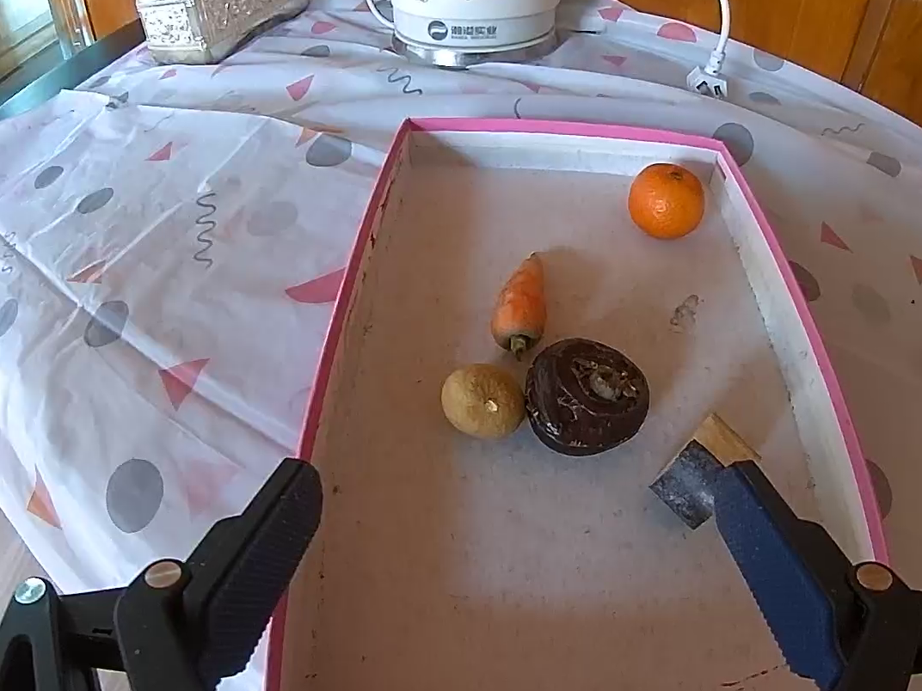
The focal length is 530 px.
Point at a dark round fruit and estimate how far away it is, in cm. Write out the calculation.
Pixel: (586, 396)
Endpoints: (525, 397), (648, 397)
Size in pixels = 648 - 525 = 123 px
Actual size ≈ 4.4 cm
Depth = focal length * actual size / size in pixels = 530 * 4.4 / 123 = 19.0 cm
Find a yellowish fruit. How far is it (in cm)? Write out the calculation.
Pixel: (480, 400)
Endpoints: (441, 401), (524, 401)
Size in pixels = 524 - 441 = 83 px
Actual size ≈ 2.8 cm
Depth = focal length * actual size / size in pixels = 530 * 2.8 / 83 = 17.9 cm
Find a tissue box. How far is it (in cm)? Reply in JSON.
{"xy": [199, 12], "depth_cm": 38.9}
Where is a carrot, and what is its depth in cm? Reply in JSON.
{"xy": [519, 314], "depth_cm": 20.6}
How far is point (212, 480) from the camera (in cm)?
17.0
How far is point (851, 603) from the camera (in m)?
0.060
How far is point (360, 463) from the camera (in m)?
0.180
